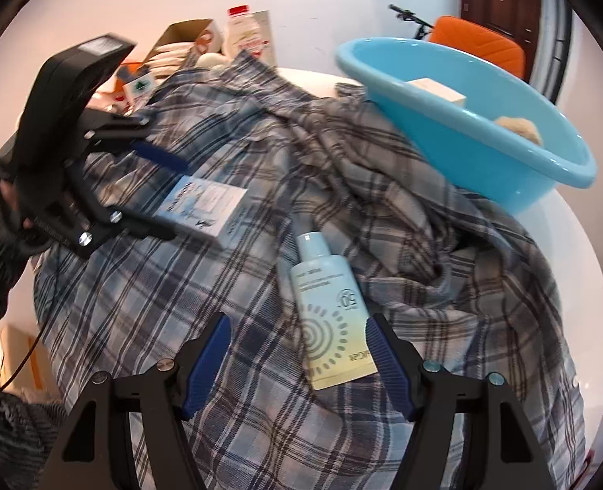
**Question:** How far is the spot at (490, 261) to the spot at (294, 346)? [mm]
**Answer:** Approximately 162 mm.

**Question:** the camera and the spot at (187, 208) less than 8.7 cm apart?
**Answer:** No.

